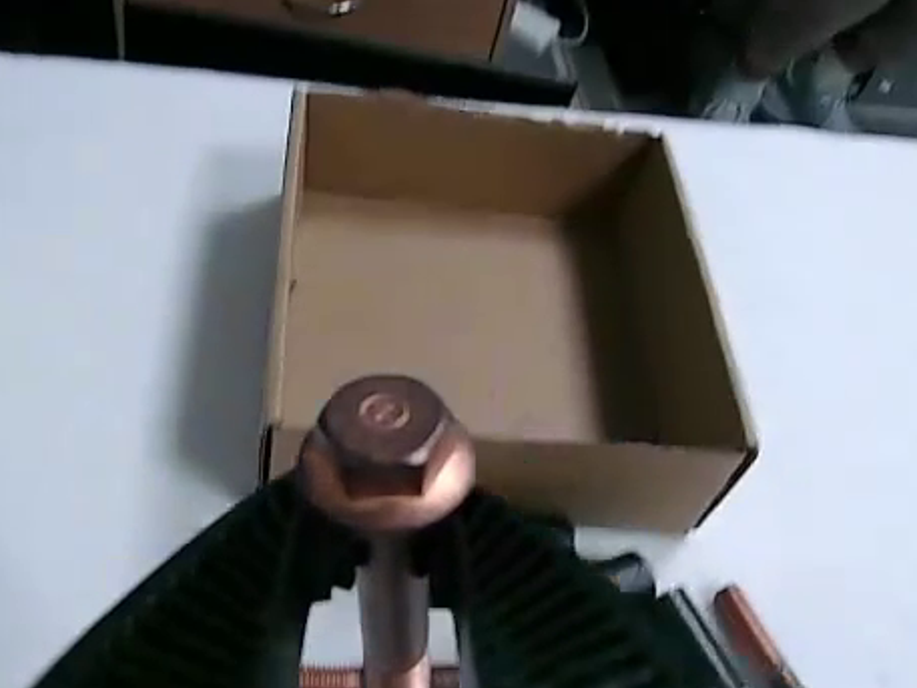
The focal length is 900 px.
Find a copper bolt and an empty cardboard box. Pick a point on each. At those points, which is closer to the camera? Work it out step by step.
Copper bolt: at (384, 466), depth ≈ 11.2 cm
Empty cardboard box: at (677, 325), depth ≈ 33.4 cm
Depths: 11.2 < 33.4
Closer to the camera: copper bolt
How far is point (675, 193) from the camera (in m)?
0.352
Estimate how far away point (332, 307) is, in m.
0.350
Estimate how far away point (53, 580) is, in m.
0.270
